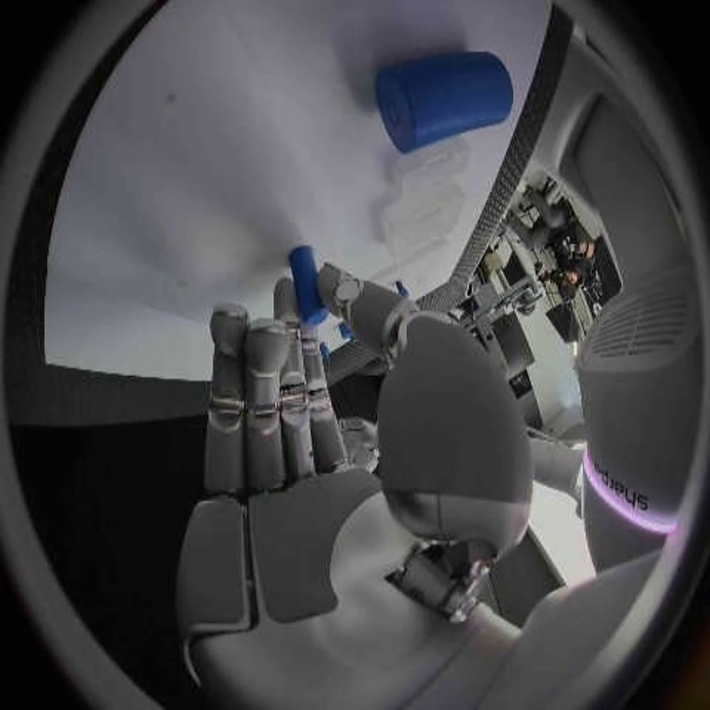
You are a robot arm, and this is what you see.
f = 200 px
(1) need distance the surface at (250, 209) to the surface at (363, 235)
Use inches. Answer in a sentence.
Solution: The direct distance between the surface at (250, 209) and the surface at (363, 235) works out to 3 inches.
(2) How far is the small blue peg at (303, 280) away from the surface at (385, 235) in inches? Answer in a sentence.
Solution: The Euclidean distance from the small blue peg at (303, 280) to the surface at (385, 235) measures 3 inches.
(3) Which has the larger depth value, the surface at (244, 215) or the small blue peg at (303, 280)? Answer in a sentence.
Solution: Between the surface at (244, 215) and the small blue peg at (303, 280), the one lying at greater depth is the small blue peg at (303, 280).
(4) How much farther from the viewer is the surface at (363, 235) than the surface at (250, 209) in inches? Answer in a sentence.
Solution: Seen from the camera, the surface at (363, 235) lies further off than the surface at (250, 209) by about 2 inches.
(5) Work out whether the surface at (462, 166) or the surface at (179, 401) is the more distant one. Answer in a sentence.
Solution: Comparing the surface at (462, 166) with the surface at (179, 401), the object at greater depth is the surface at (179, 401).
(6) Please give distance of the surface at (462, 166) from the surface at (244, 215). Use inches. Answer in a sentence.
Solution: The actual distance between the surface at (462, 166) and the surface at (244, 215) is close to 6 inches.
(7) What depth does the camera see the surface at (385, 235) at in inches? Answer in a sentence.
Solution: The surface at (385, 235) appears at a camera distance of 6 inches.
